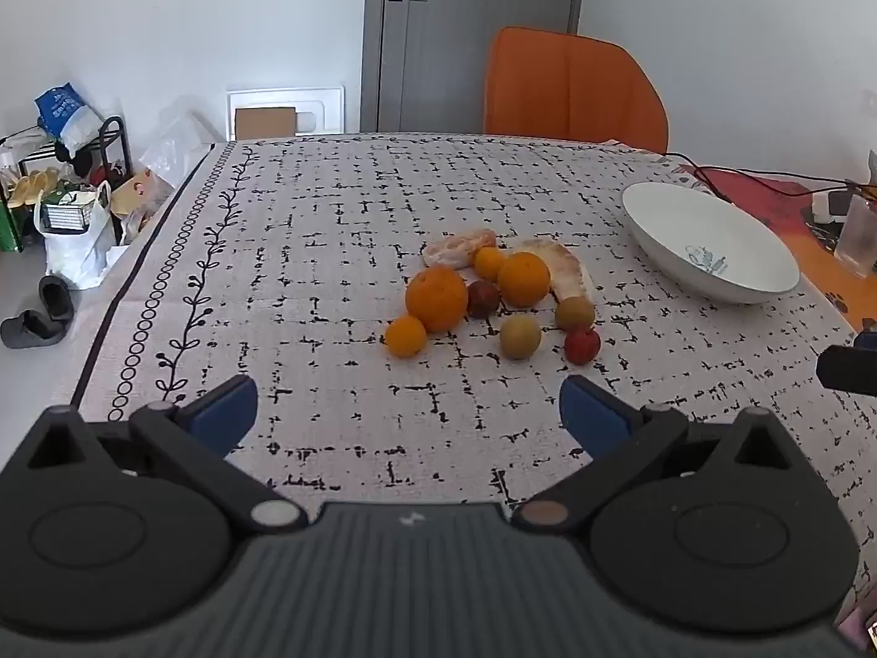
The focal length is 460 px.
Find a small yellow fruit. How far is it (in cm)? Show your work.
Position in the image: (407, 333)
Edges: (386, 346), (424, 327)
Apparent span = √((424 − 386)² + (346 − 327)²) = 42 px
Actual span ≈ 2.5 cm
Distance = focal length × actual span / apparent span = 460 × 2.5 / 42 = 27.4 cm
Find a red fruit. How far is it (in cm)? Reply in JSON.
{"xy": [581, 347], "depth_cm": 27.3}
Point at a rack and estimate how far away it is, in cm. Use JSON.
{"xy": [112, 129], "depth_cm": 152.0}
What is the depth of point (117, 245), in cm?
147.8
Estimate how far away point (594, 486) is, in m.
0.06
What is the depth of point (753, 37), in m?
0.82
